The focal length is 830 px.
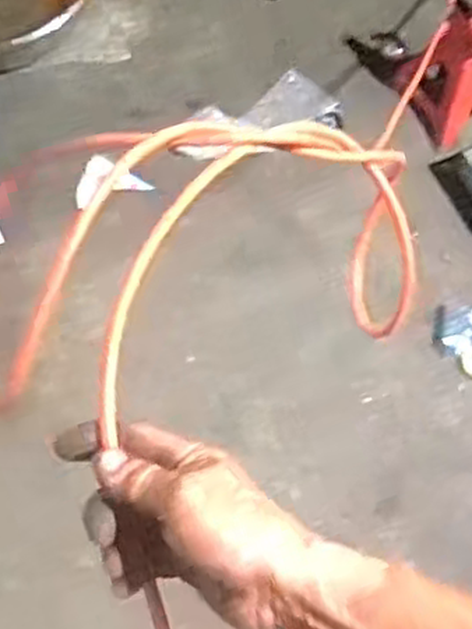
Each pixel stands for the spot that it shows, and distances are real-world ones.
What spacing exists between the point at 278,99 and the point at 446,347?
0.66 m

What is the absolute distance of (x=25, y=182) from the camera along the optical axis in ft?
5.20

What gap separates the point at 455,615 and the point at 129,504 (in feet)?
0.56

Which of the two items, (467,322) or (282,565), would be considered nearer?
(282,565)

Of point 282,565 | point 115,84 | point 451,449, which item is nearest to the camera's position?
point 282,565

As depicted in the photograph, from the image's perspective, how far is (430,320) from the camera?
143.9 cm

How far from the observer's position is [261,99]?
1.75 meters

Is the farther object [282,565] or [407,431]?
[407,431]

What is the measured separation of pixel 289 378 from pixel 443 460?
312mm

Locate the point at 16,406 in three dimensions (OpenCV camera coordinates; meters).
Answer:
(-0.390, 0.164, 1.525)

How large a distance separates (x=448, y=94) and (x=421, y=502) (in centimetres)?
75.8

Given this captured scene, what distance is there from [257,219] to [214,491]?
1100mm

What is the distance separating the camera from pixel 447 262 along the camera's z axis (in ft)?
4.76

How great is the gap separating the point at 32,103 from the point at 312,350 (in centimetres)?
74.1

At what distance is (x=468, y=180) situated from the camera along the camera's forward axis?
4.865ft

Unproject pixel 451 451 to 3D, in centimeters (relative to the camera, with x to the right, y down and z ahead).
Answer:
(37.1, 23.6, 141.1)

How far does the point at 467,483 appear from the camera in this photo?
4.586 feet

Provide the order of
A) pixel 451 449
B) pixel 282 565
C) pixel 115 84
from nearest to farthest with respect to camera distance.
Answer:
pixel 282 565, pixel 451 449, pixel 115 84

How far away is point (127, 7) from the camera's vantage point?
169.1 centimetres

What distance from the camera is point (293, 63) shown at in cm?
171.5

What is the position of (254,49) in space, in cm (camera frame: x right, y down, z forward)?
(4.0, -55.0, 172.1)

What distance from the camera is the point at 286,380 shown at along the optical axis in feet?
5.01

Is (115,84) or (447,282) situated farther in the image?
(115,84)
